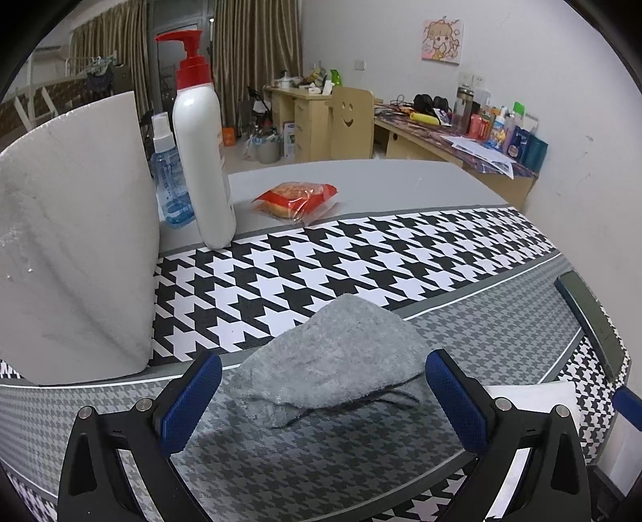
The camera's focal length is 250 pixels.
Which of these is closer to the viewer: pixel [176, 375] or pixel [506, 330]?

Pixel [176, 375]

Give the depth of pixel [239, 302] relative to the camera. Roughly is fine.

18 centimeters

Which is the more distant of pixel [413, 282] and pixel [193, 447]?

Pixel [413, 282]

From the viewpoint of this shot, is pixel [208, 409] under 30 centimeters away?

Yes

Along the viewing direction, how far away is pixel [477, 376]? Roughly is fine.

14 centimeters

